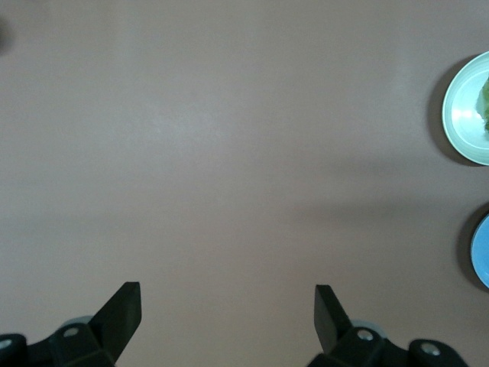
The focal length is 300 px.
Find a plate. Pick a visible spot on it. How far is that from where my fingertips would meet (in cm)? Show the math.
Where the fingertips would meet: pixel (228, 298), depth ~ 16.4 cm
Plate: pixel (462, 108), depth ~ 52.1 cm
Forward = object depth - fingertip depth = 52.1 - 16.4 = 35.7 cm
Right of the fingertips ~ 39.4 cm
Down from the fingertips ~ -20.0 cm
Total distance = sqrt(forward**2 + right**2 + down**2) = sqrt(35.7**2 + 39.4**2 + (-20.0)**2) = 56.8 cm
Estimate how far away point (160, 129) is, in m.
0.571
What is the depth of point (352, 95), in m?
0.536
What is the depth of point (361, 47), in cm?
52.5
